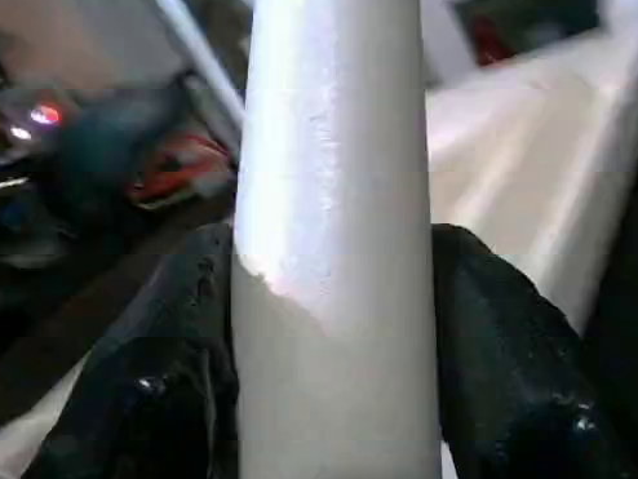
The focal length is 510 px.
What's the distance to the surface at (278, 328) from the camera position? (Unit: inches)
3.2 inches
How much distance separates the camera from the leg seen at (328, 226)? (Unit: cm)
8.3 centimeters
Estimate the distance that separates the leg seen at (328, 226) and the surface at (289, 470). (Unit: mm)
37 millimeters
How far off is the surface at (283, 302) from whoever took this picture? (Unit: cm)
8.1 centimeters
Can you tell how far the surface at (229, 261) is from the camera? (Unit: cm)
9.0 centimeters
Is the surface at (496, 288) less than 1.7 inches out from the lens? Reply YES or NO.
NO
